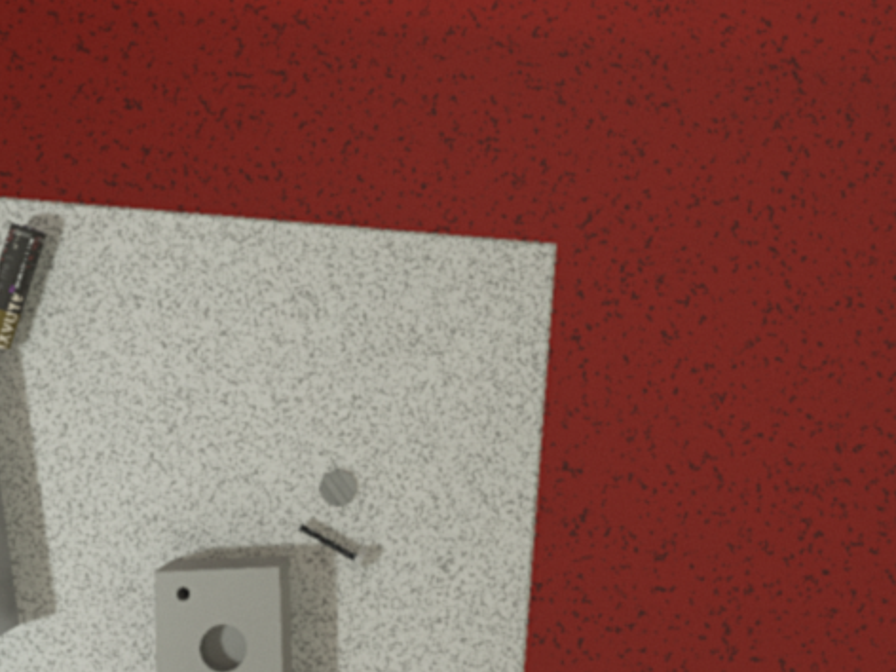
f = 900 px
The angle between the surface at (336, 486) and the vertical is 90°.
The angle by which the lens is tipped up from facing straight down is 4°.
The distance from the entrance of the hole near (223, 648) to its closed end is 1.1 cm.
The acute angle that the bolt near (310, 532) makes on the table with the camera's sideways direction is 29°.
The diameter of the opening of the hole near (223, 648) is 2.4 cm.
